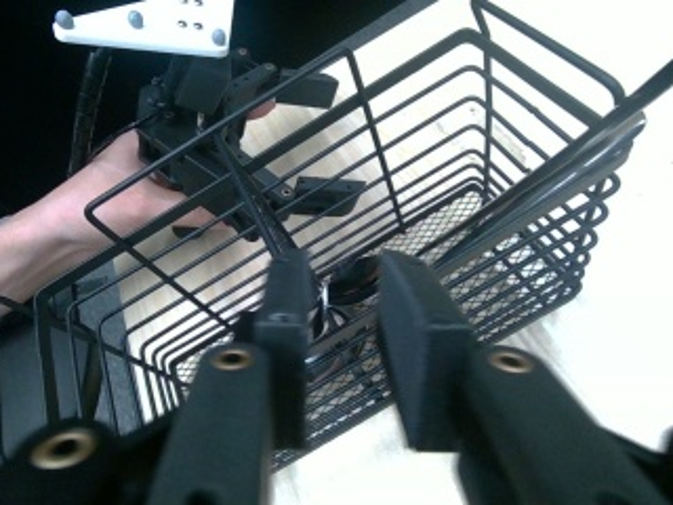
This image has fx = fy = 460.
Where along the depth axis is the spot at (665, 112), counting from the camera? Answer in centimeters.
28.3 centimeters
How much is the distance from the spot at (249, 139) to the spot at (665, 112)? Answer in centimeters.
27.8 centimeters
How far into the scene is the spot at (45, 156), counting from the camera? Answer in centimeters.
109.7 centimeters
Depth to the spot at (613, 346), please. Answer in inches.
9.2 inches
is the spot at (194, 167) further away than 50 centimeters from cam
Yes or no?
no
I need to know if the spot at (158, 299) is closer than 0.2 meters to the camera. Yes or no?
no
